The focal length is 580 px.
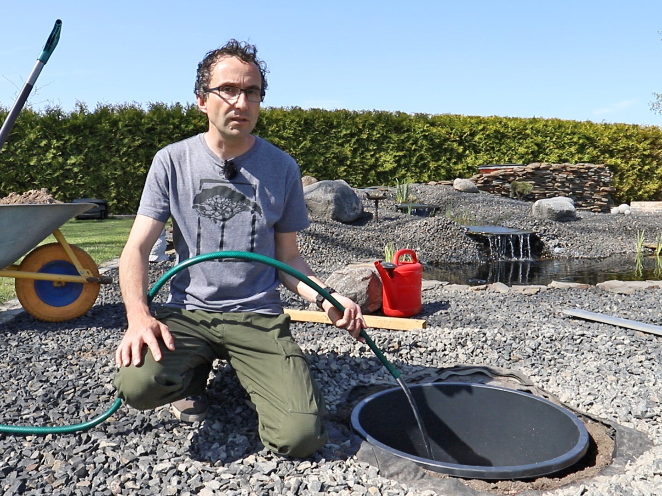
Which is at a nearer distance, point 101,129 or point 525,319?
point 525,319

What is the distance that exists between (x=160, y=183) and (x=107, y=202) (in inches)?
335

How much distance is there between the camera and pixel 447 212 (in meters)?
8.59

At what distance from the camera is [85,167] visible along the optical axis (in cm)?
959

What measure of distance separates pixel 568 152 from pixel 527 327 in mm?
10932

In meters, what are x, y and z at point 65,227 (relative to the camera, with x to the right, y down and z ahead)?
(-3.79, -0.29, 8.13)

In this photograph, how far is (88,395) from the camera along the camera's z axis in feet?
6.57

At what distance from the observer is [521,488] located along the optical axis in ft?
5.23

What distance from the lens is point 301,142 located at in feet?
34.5

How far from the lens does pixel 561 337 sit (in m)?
2.87

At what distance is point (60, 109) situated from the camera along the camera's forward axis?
9.40 metres

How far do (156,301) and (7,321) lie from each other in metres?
0.92

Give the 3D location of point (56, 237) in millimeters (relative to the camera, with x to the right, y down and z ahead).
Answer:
(-1408, -53, 2911)

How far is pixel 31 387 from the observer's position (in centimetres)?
208

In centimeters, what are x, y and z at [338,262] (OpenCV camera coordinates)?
(7, 15, 595)

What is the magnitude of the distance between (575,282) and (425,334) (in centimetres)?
266

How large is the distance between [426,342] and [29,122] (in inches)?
345

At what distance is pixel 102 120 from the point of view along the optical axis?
31.2ft

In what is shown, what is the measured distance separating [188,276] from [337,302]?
0.53 metres

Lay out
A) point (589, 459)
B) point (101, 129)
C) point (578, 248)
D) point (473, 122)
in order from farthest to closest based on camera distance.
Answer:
point (473, 122) → point (101, 129) → point (578, 248) → point (589, 459)

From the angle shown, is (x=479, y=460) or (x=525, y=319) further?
(x=525, y=319)

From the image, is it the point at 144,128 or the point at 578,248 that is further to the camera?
the point at 144,128

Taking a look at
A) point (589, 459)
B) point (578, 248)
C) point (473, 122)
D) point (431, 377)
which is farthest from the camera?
point (473, 122)
